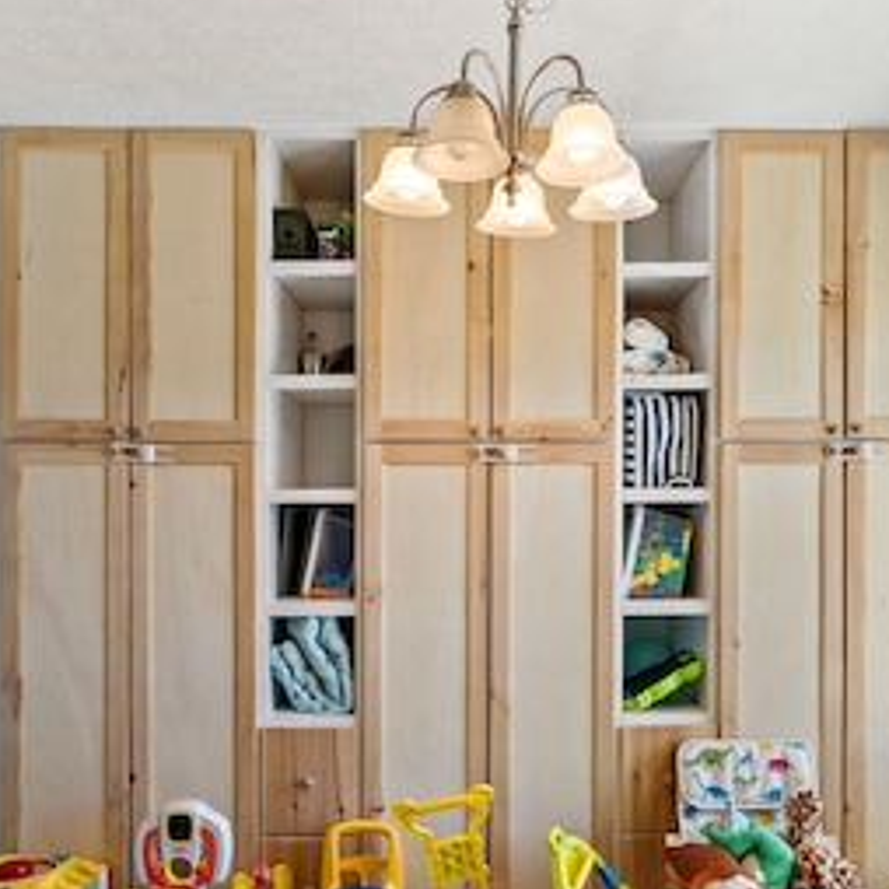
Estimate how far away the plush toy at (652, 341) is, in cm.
284.0
